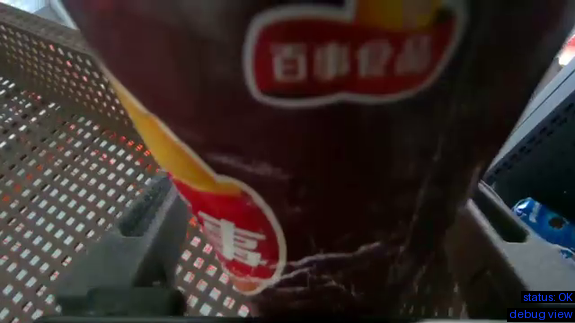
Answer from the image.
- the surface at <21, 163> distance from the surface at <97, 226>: 0.104 m.
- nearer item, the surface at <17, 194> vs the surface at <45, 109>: The surface at <17, 194>.
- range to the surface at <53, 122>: 0.280 m.
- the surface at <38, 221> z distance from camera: 0.235 m.
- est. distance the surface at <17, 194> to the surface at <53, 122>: 0.074 m.
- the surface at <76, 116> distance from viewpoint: 0.282 m.
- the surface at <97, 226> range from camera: 0.233 m.
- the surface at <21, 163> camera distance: 0.261 m.
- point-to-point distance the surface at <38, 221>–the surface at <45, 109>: 0.120 m.
